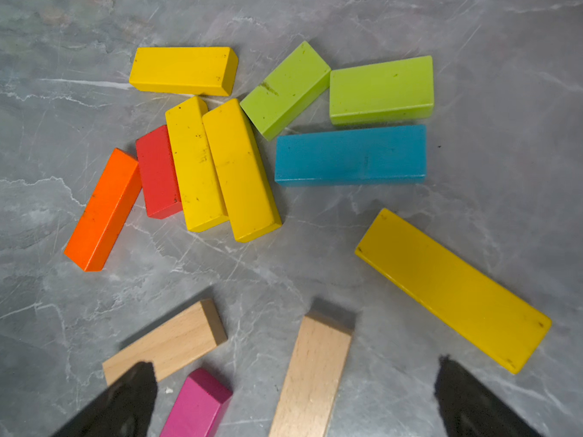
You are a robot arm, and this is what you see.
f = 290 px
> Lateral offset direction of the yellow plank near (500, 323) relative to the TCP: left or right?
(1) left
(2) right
(2) right
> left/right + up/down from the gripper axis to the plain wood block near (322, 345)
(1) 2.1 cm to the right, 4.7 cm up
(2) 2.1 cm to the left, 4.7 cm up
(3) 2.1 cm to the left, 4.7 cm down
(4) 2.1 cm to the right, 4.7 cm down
(4) 2.1 cm to the right, 4.7 cm down
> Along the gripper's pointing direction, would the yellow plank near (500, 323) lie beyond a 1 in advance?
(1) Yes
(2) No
(1) Yes
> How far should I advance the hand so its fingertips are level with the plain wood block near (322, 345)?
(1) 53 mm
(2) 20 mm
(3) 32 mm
(1) 53 mm
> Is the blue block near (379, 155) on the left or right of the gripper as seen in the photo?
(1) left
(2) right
(2) right
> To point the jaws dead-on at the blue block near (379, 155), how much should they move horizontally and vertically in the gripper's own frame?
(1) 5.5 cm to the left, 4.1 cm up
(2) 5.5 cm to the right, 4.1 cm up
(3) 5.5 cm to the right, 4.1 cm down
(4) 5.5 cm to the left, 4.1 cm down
(2) 5.5 cm to the right, 4.1 cm up
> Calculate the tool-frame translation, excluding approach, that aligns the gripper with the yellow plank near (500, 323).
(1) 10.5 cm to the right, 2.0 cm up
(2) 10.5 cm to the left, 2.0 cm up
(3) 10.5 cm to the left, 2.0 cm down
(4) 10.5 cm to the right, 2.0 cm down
(4) 10.5 cm to the right, 2.0 cm down
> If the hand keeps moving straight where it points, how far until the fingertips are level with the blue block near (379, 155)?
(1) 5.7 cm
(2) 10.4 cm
(2) 10.4 cm
